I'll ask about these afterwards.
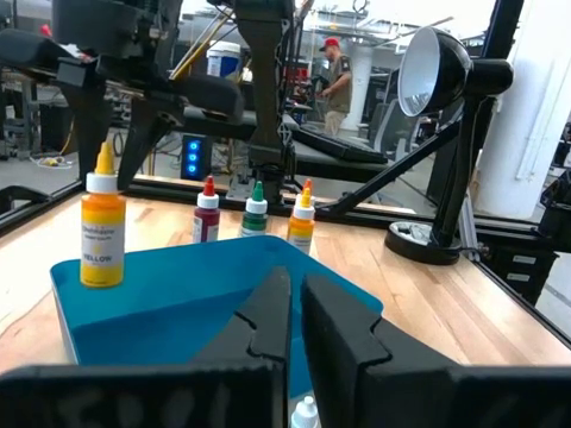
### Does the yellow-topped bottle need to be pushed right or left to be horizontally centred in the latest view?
Right.

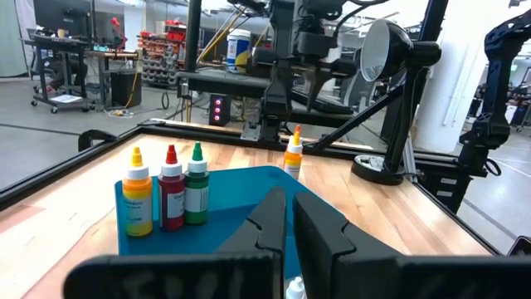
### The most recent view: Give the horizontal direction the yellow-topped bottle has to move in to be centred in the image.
Right.

